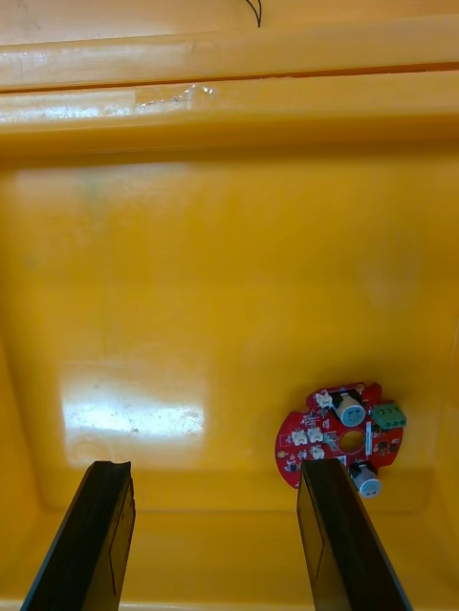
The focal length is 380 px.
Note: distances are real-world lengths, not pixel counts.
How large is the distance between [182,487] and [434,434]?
0.188 meters

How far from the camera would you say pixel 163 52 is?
0.139m

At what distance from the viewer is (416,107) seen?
0.461 feet

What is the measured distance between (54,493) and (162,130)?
0.288m

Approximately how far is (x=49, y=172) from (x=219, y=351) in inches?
5.91

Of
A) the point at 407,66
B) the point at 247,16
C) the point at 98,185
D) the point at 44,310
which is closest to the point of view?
the point at 407,66

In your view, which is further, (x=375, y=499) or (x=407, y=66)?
(x=375, y=499)

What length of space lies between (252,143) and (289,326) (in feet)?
0.367

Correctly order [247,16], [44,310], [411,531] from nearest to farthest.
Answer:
[247,16] → [44,310] → [411,531]

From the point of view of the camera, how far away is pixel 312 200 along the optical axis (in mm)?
214

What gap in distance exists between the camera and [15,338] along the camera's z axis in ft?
0.834

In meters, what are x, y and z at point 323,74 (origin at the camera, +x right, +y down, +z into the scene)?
(0.039, -0.083, 0.139)

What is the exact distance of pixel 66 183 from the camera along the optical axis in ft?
0.716

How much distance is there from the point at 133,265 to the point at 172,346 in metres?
0.058

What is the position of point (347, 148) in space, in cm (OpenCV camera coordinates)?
(6.9, -8.1, 20.4)

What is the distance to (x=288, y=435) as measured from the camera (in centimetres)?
24.8

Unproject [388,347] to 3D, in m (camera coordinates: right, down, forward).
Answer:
(0.108, 0.033, 0.241)

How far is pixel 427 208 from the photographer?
0.696ft

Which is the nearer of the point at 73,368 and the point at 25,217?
the point at 25,217

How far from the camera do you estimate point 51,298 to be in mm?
243

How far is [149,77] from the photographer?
0.142 meters

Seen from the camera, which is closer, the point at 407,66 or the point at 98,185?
the point at 407,66

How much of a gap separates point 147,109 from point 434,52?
0.353 ft
